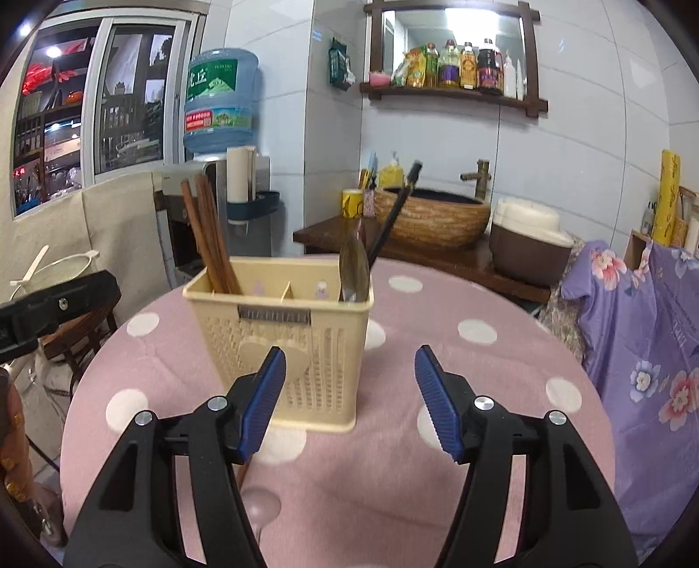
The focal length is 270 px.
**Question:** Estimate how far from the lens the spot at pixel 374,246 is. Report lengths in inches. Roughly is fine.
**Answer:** approx. 8 in

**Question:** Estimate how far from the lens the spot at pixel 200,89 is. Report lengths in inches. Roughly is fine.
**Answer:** approx. 23 in

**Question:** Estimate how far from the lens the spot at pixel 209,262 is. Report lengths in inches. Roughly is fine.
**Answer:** approx. 8 in

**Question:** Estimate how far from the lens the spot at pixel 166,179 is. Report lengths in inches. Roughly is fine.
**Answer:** approx. 29 in

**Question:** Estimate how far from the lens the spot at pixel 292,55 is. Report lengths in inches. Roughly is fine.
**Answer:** approx. 26 in

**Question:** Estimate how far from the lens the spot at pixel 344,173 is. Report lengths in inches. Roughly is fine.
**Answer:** approx. 41 in

